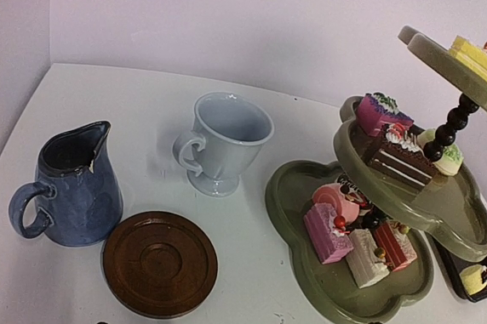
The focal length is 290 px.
- What would the pale mug at pixel (x=214, y=147) measure tip to tip?
- 11.5 centimeters
- What distance is the yellow cake at pixel (x=466, y=54) from the camera at?
- 15.6 centimeters
- camera to the pale mug at pixel (x=214, y=147) distance pls
- 28.0 centimeters
- Distance from the pale mug at pixel (x=214, y=147) to the dark blue mug at pixel (x=74, y=192)?
- 13.7 centimeters
- Which of the two, the brown saucer at pixel (x=159, y=258) or the dark blue mug at pixel (x=74, y=192), is further from the camera?
- The brown saucer
